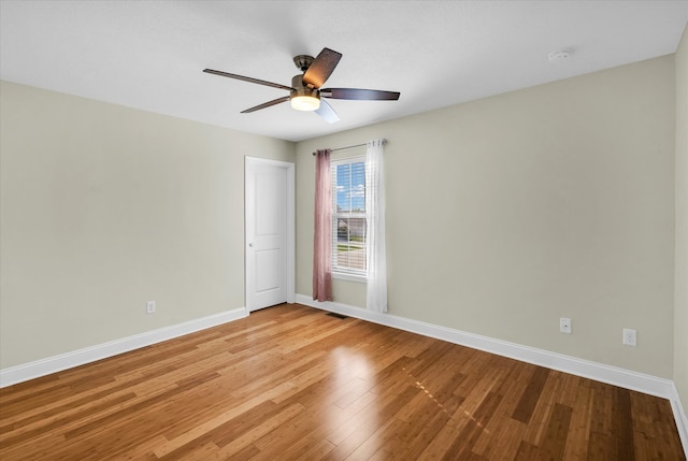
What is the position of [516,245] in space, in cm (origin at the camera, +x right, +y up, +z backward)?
(163, -14, -311)

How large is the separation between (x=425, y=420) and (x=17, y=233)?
3574 millimetres

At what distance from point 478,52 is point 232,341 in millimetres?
3562

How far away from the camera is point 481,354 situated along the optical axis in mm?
3252

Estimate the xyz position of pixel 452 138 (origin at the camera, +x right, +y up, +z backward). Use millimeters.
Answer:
(1152, 986, -3518)

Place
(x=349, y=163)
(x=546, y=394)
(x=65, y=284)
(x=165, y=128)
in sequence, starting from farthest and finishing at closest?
1. (x=349, y=163)
2. (x=165, y=128)
3. (x=65, y=284)
4. (x=546, y=394)

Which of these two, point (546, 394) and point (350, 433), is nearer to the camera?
point (350, 433)

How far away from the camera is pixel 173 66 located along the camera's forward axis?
253cm

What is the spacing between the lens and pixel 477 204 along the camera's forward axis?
132 inches

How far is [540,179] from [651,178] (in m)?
0.74

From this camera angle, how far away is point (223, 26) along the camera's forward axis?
2.03 metres

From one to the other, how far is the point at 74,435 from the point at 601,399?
11.9 ft

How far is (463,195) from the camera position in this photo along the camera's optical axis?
136 inches

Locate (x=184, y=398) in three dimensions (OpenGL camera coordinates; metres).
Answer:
(-1.22, -1.28, -2.51)

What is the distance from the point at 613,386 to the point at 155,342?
431 centimetres

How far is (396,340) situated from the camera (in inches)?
143

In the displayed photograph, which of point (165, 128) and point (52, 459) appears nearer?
point (52, 459)

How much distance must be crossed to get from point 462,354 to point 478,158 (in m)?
1.96

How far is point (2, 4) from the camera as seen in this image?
1.78m

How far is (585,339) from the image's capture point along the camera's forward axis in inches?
109

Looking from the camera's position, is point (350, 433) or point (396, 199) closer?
point (350, 433)

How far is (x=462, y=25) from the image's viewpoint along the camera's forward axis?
2025mm

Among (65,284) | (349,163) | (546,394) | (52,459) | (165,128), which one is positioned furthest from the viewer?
(349,163)
